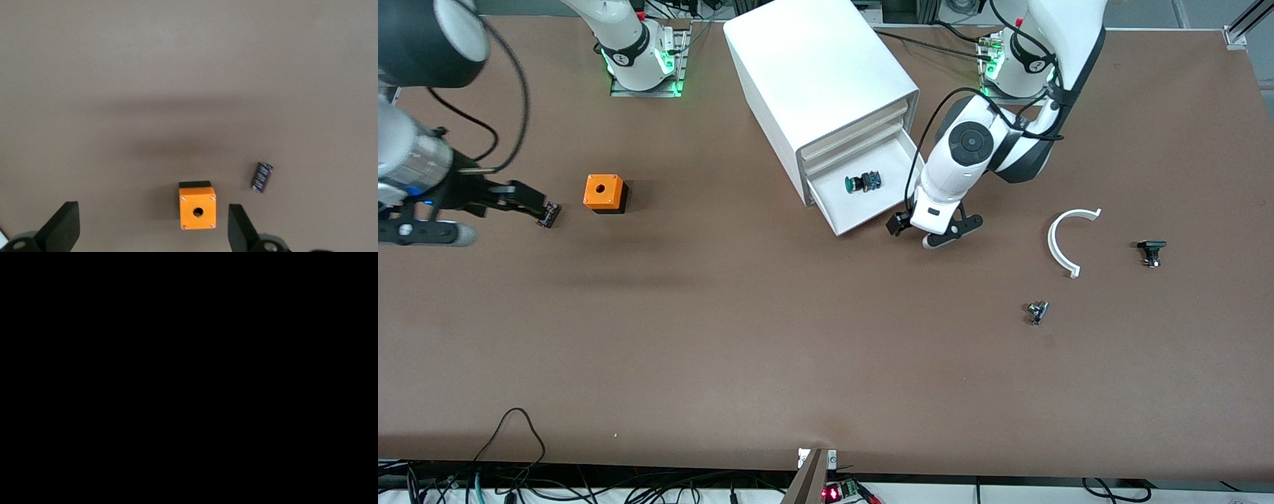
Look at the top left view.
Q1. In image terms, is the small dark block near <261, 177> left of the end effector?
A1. Nope

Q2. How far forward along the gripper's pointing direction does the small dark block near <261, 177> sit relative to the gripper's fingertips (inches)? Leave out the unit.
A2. 14.6

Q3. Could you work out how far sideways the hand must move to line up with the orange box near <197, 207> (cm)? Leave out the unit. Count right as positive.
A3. 6.7

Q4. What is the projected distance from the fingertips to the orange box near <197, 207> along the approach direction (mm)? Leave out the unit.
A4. 352

